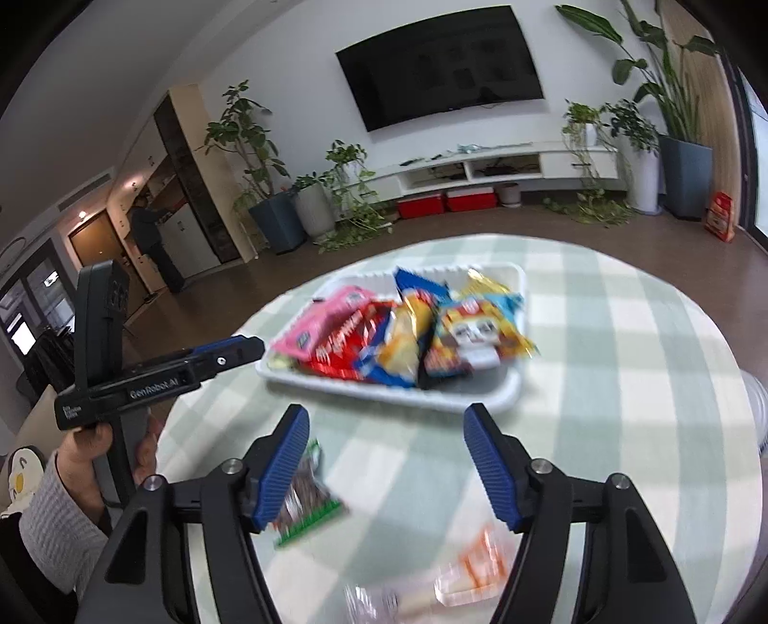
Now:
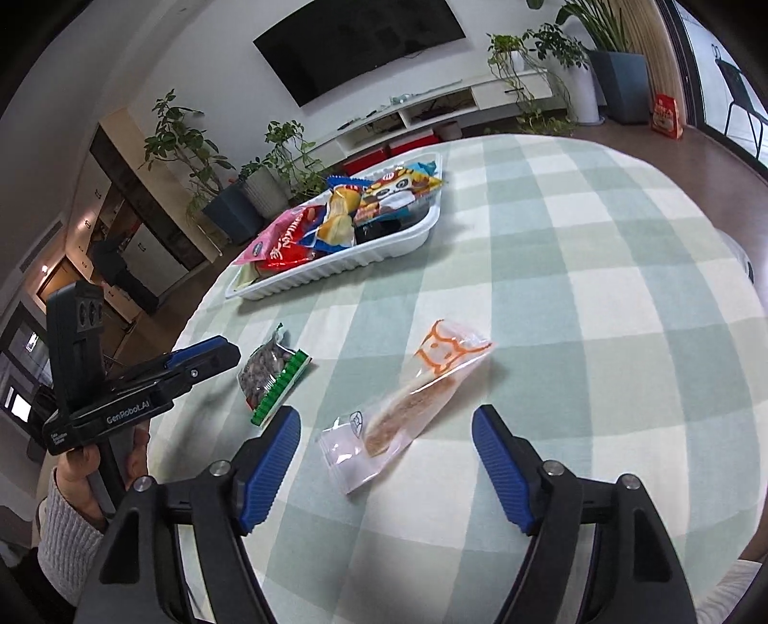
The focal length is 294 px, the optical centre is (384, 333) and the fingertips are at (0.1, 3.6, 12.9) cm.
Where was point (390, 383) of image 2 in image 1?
[426, 562]
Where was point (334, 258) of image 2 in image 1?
[390, 396]
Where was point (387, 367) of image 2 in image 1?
[426, 545]
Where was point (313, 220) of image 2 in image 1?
[373, 324]
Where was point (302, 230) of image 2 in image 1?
[359, 338]
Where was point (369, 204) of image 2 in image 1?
[445, 349]
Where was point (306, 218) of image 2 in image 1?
[365, 318]
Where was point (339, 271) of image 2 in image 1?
[392, 403]
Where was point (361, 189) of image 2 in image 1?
[433, 302]
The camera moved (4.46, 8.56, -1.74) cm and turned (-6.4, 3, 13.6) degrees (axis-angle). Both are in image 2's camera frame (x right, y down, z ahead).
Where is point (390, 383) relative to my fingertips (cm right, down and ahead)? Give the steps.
Match in image 1: (426, 562)
Lens distortion: too large to triangulate
Depth by eye ~ 17.2 cm
Right of the camera = (x - centre x) * depth / focal length = (390 - 384) * 17.2 / 294 = 0.4 cm
Down from the camera = (y - centre y) * depth / focal length = (383 - 333) * 17.2 / 294 = 2.9 cm
From the fingertips = (right, down, depth) - fingertips = (0.4, 2.9, 17.2) - (0.1, 3.6, 12.9) = (0.3, -0.7, 4.3) cm
Is that point where the fingertips would close? no
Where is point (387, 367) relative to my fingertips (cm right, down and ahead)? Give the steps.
Match in image 1: (426, 545)
Lens distortion: too large to triangulate
Depth by eye ~ 18.0 cm
Right of the camera = (x - centre x) * depth / focal length = (387 - 384) * 18.0 / 294 = 0.2 cm
Down from the camera = (y - centre y) * depth / focal length = (367 - 333) * 18.0 / 294 = 2.1 cm
From the fingertips = (right, down, depth) - fingertips = (0.2, 2.1, 18.0) - (0.1, 3.6, 12.9) = (0.1, -1.5, 5.1) cm
Is that point where the fingertips would close? no
